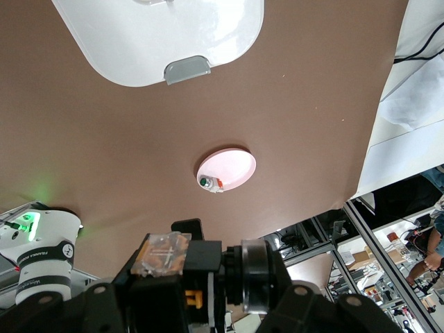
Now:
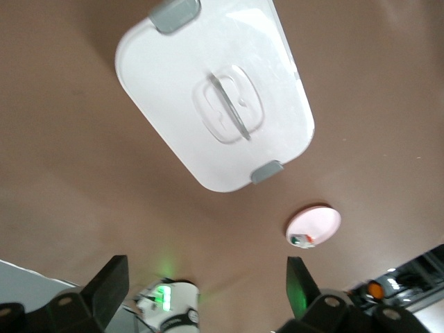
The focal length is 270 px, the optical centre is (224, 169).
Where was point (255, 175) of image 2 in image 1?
[172, 71]
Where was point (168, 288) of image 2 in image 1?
[39, 215]
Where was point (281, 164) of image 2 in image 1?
[208, 65]
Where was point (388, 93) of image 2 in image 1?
[342, 33]
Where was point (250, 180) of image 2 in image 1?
[164, 79]
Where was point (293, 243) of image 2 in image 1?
[202, 185]
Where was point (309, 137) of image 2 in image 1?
[253, 37]
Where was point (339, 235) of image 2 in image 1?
[249, 185]
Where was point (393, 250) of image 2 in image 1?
[293, 209]
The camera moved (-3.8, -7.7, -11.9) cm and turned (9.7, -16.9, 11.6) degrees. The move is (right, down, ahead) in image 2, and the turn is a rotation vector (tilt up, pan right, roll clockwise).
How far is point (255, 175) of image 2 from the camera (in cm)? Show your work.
Same point in image 1: (172, 71)
Lens distortion: small
With the camera's turn undone = (172, 71) rotated by (-9.7, 16.9, -11.6) degrees = (240, 125)
Disparity in y = 125 - 175 = -50 px
Pixels from centre = 125 - 169 = -44 px
Depth = (focal length · move down - pixels from centre · move ahead) / disparity = (270 · (-7.7) - (-44) · (-11.9)) / (-50) = (-2079 - 523.6) / (-50) = -2602.6 / (-50) = 52.1 cm
